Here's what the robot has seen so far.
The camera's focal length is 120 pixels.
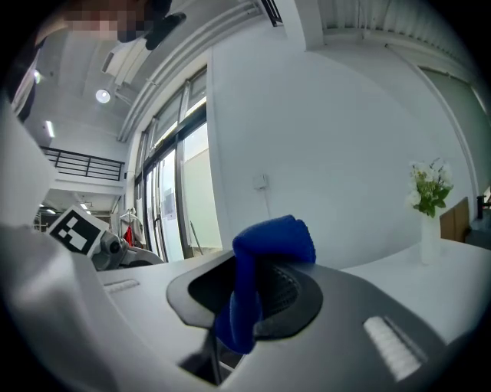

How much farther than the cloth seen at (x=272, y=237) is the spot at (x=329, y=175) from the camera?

440 mm

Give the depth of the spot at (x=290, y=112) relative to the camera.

619 mm

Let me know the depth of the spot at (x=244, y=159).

750 mm

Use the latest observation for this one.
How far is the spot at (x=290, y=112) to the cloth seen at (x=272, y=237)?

809 mm

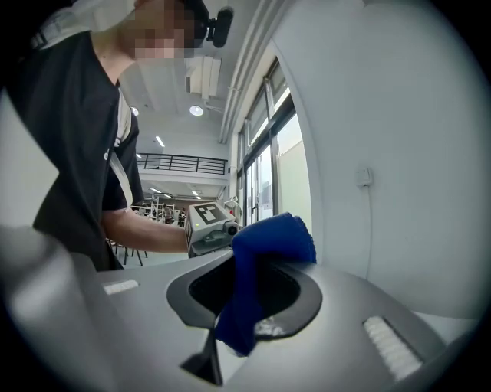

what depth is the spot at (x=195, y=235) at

181 mm

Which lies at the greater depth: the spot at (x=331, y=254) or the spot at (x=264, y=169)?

The spot at (x=264, y=169)

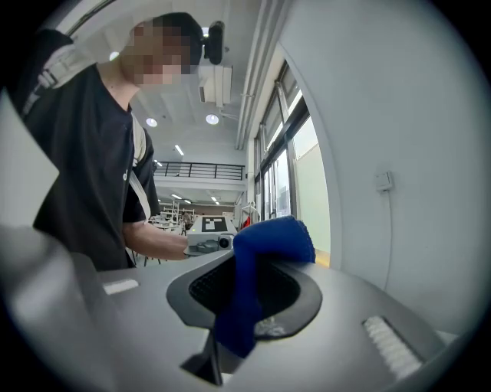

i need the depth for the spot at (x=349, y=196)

529 mm

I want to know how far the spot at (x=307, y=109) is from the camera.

1231 mm

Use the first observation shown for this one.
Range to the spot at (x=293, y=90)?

609 mm

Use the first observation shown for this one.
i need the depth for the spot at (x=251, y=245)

82 mm

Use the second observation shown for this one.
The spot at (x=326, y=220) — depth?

617 mm

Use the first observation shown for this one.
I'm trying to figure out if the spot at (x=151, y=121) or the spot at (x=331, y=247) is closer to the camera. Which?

The spot at (x=331, y=247)

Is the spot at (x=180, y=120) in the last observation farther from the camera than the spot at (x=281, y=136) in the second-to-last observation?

Yes

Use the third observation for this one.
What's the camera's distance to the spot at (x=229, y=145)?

6149 mm

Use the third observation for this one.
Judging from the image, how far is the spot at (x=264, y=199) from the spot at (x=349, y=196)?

2593 mm

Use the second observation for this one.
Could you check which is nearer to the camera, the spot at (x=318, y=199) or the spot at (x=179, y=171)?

The spot at (x=318, y=199)

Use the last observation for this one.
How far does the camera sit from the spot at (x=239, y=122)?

4303 mm

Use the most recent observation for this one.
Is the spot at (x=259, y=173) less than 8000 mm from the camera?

Yes

